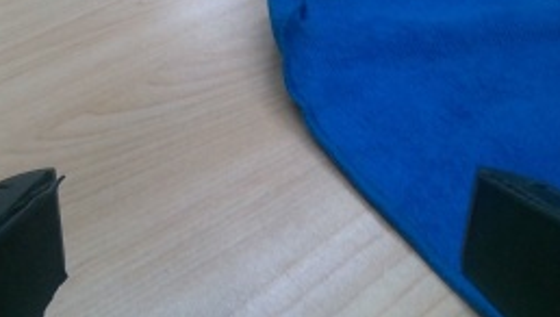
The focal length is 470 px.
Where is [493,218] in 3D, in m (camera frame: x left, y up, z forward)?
(-0.039, -0.011, 0.095)

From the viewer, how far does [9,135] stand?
7.09 inches

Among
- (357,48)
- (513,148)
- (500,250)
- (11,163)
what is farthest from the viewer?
(357,48)

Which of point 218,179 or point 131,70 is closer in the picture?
point 218,179

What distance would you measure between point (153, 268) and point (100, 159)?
5.1cm

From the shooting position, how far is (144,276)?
0.16 m

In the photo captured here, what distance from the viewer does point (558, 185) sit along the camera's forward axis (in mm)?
198

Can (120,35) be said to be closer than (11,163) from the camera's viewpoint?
No

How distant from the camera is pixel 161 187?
0.18m

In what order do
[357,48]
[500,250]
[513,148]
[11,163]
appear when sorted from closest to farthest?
[500,250] < [11,163] < [513,148] < [357,48]

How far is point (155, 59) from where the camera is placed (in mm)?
214

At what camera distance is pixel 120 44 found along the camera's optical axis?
21.6cm

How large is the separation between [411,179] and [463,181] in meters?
0.02

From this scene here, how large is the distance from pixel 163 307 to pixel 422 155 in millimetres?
117

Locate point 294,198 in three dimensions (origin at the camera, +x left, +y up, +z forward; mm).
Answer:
(-5, -15, 182)

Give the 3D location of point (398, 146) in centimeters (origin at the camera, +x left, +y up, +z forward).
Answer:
(-4.7, 0.5, 20.0)

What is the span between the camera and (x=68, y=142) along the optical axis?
0.18 meters

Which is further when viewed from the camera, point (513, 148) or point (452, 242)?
point (513, 148)

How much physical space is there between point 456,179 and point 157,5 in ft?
0.53

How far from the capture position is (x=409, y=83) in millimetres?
220

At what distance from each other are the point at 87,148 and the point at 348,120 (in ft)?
0.36

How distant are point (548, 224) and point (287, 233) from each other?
10.1 cm

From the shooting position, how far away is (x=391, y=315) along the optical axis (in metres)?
0.16
